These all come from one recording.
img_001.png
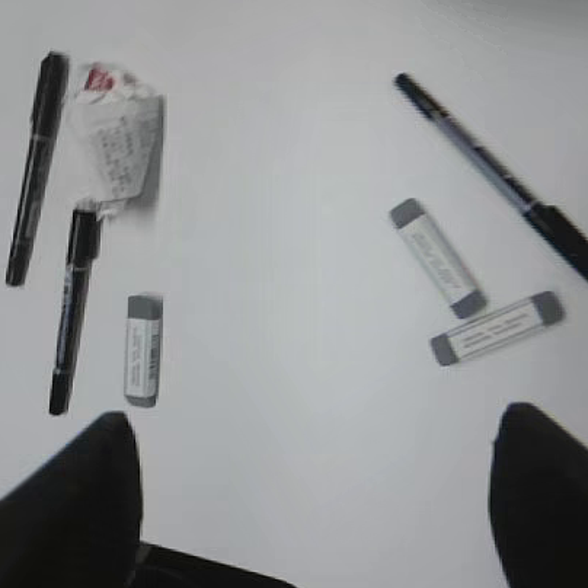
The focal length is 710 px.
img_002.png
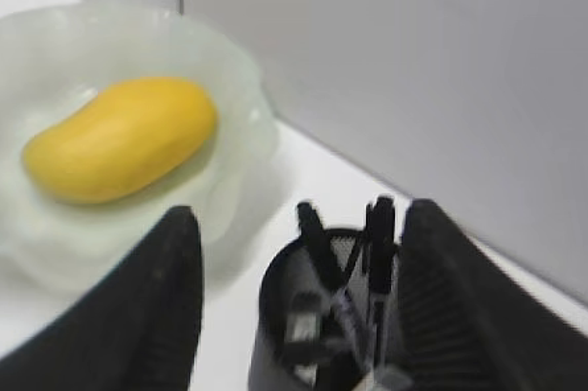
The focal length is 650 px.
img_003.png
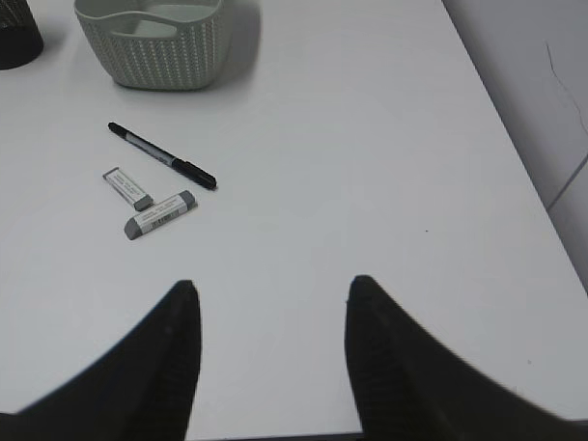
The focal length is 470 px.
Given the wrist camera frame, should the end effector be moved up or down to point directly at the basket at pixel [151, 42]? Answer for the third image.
Camera frame says up.
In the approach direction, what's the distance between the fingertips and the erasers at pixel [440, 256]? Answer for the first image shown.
About 228 mm.
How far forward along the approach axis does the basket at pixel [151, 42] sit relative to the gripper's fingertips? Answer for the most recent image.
Something like 396 mm.
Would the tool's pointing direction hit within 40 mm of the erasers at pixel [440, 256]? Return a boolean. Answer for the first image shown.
False
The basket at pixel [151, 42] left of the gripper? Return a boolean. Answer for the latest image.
True
